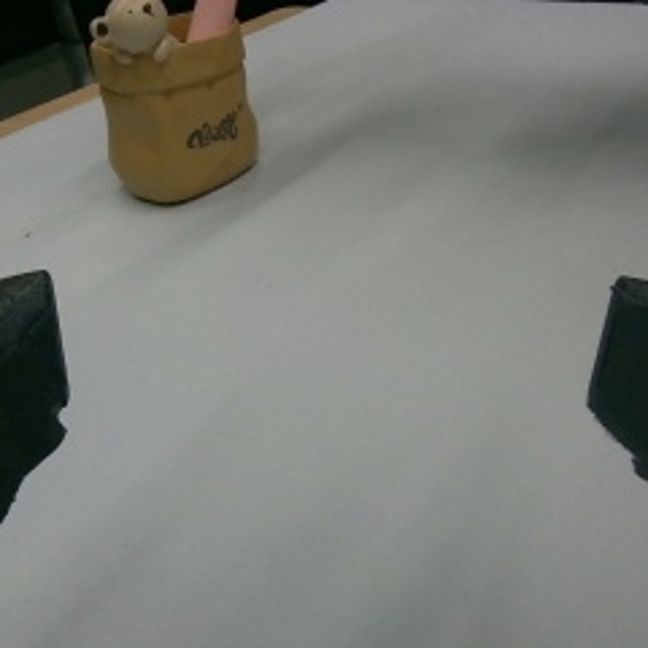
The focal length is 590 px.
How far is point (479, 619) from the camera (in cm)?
14.2
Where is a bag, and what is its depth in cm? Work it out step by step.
Location: (179, 114)
Edges: (106, 108), (245, 86)
Apparent size = √((245 - 106)² + (108 - 86)²) = 141 px
Real size ≈ 7.2 cm
Distance from the camera = focal length · real size / apparent size = 590 · 7.2 / 141 = 30.1 cm
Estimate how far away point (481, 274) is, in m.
0.246
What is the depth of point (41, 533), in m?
0.173
